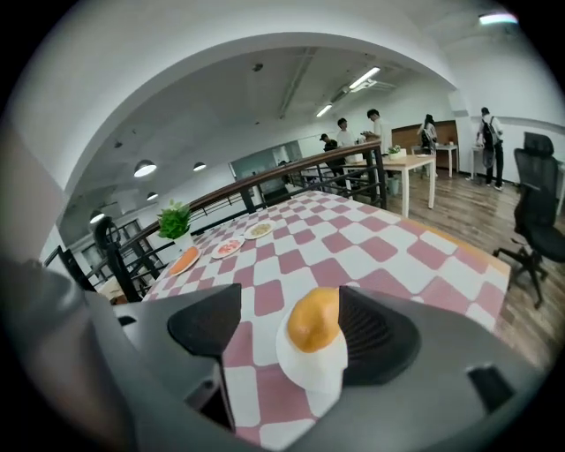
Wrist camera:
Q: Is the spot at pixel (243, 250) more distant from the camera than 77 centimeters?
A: No.
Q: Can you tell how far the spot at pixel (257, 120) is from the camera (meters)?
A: Somewhere near 4.94 meters.
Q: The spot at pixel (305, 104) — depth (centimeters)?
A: Around 457 centimeters.
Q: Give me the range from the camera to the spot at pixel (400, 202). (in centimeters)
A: Roughly 199 centimeters from the viewpoint.
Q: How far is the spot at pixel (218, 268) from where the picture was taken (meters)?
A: 0.41 meters.
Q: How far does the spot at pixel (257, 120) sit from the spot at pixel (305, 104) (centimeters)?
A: My estimate is 222 centimeters.
